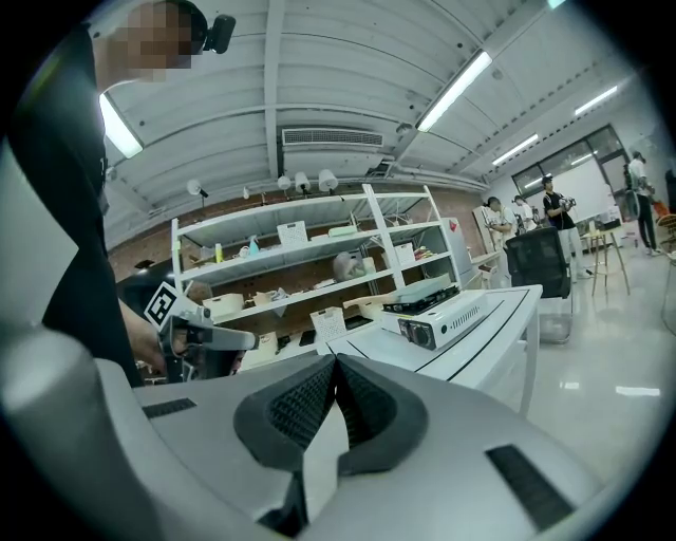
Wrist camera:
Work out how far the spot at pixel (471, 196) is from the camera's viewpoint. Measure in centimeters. The depth is 365.2 centimeters.
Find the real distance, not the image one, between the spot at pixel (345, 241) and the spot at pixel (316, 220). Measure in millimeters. About 620 millimeters, straight-line.
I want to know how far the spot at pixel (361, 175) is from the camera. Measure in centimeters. I'd estimate 233.2 centimeters.
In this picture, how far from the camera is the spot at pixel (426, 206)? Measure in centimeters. Somewhere near 283.8 centimeters.
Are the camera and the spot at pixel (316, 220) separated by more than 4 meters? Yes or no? no
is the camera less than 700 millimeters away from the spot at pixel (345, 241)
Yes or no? no
